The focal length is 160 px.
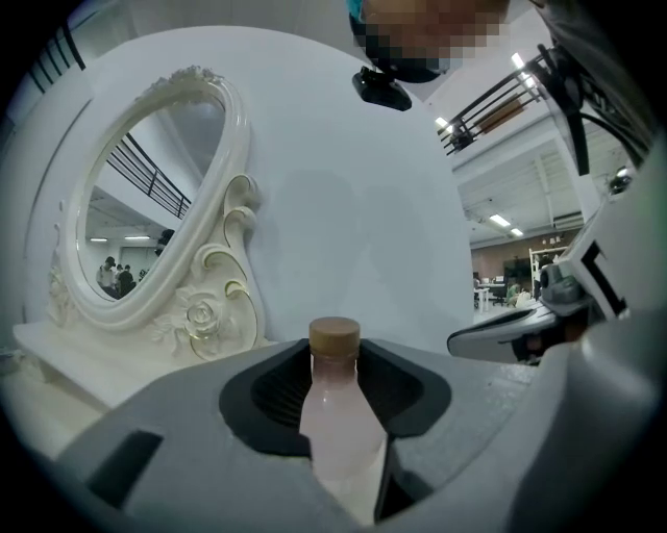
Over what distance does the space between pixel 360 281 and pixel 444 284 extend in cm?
30.0

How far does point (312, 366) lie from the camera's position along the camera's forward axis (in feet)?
0.336

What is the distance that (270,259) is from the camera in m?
0.265

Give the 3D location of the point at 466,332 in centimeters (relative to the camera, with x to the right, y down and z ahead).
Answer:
(13.1, 6.7, 12.1)

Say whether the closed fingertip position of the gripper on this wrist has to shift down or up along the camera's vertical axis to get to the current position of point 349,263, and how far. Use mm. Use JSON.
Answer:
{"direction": "up", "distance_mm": 55}

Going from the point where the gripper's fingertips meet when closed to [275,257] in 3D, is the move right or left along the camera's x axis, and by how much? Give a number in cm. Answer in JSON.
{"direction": "left", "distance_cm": 11.1}

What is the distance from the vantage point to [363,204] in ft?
1.113

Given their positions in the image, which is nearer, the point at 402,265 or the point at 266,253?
the point at 266,253

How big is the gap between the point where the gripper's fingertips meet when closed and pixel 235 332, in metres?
0.188

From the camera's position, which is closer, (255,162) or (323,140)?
(255,162)

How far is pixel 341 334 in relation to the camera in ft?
0.315

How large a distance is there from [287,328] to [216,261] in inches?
6.36

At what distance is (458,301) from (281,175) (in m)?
0.623

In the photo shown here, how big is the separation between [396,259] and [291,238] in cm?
24.2

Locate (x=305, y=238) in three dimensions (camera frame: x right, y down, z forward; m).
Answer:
(-0.053, -0.048, 0.290)

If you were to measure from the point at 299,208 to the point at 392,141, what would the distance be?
0.389m

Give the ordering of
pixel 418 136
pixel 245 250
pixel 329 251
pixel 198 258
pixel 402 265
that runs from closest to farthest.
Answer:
pixel 198 258 < pixel 245 250 < pixel 329 251 < pixel 402 265 < pixel 418 136

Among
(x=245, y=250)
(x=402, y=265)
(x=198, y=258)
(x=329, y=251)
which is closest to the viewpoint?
(x=198, y=258)

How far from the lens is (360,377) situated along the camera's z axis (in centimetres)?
9.9

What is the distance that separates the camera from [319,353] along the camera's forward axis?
0.320 ft

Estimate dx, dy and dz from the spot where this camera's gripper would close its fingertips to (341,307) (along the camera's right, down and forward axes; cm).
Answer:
(0.6, 3.1, 19.1)

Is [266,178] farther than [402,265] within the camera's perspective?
No

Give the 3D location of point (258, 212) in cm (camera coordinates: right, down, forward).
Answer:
(-13.6, -9.4, 26.3)

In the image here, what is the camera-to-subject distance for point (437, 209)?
0.438 m

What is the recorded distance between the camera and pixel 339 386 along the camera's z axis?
0.326ft

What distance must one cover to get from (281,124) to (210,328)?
0.439 metres

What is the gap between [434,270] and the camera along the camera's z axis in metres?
0.406
